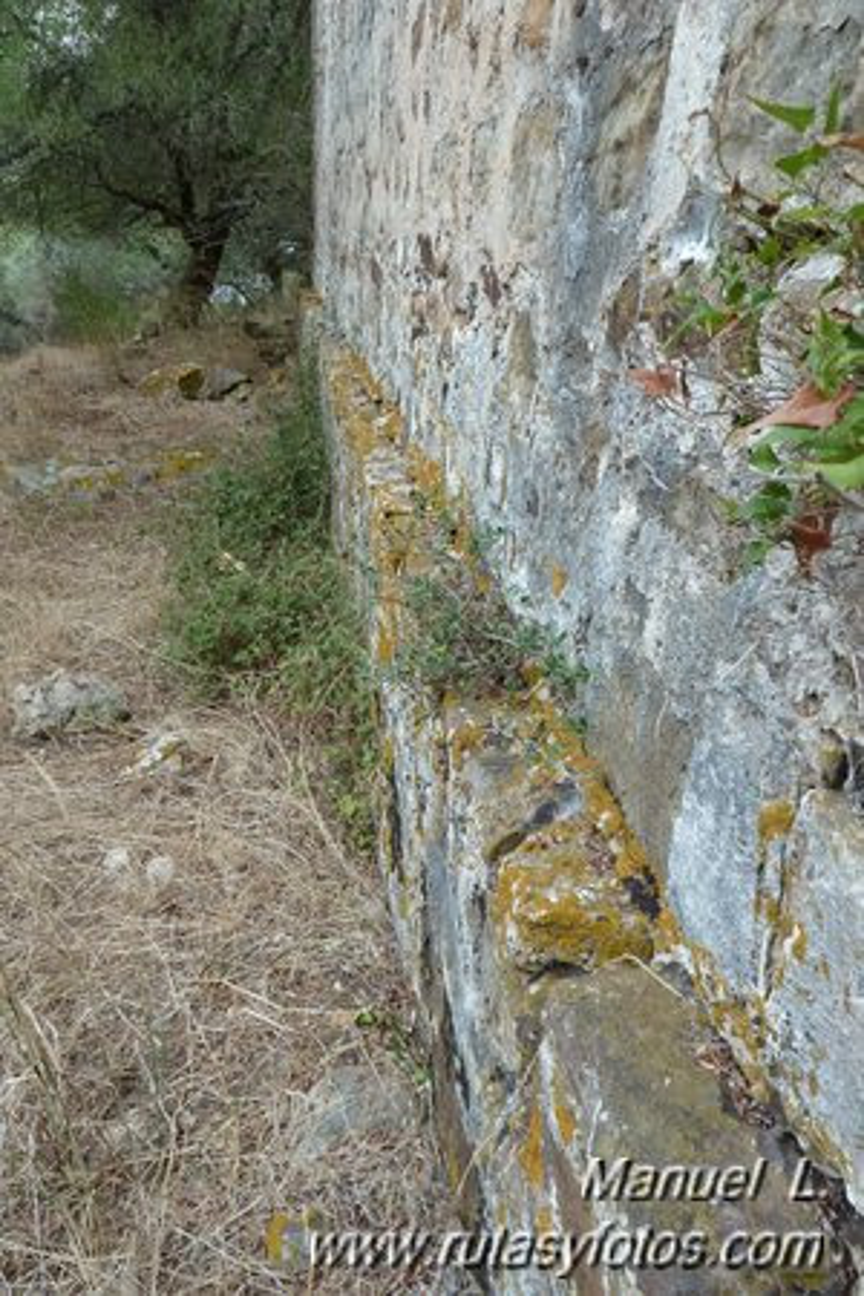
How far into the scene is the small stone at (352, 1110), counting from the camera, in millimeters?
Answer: 2342
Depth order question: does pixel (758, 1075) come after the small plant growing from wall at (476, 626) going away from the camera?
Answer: No.
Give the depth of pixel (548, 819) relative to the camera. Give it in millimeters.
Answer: 1952
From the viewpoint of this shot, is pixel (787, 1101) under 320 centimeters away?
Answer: Yes.
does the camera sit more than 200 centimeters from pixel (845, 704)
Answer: No.
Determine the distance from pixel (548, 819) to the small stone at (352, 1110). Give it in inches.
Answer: 28
